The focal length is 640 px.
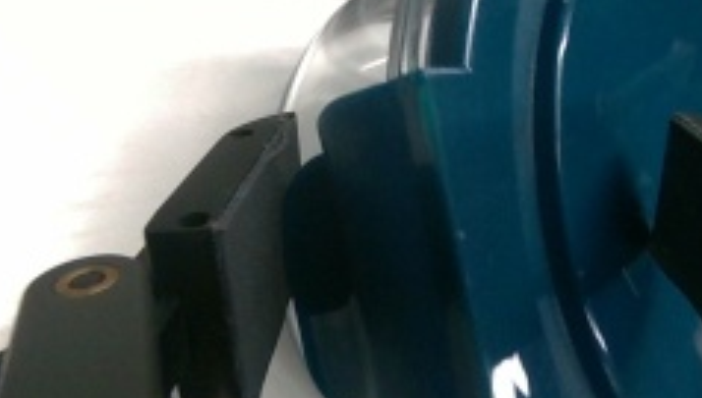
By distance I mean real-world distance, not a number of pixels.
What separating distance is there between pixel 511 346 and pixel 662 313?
2.19 inches

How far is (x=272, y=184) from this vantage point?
0.098 metres

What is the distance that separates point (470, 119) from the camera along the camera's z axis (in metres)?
0.086

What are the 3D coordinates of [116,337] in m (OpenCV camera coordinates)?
(-0.023, 0.014, 0.069)

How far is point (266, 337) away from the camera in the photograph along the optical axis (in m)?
0.092

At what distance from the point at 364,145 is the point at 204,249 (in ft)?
0.081

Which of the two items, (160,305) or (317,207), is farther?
(317,207)

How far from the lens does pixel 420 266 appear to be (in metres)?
0.084

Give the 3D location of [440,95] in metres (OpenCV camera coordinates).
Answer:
(0.012, -0.013, 0.082)

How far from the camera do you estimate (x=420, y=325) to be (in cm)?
8.6

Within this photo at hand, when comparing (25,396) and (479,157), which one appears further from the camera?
(479,157)

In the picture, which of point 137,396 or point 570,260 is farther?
point 570,260

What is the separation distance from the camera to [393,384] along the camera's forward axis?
90 mm

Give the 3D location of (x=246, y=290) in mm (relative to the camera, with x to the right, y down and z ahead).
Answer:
(-13, 12, 85)

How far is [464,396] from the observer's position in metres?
0.083

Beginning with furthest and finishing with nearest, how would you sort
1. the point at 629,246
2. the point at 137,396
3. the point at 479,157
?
the point at 629,246, the point at 479,157, the point at 137,396

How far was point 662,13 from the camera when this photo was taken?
14.9cm

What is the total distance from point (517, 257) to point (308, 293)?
3.4cm

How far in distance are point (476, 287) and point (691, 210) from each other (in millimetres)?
39

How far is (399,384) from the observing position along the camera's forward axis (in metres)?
0.089

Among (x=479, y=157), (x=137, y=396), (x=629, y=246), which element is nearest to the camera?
(x=137, y=396)
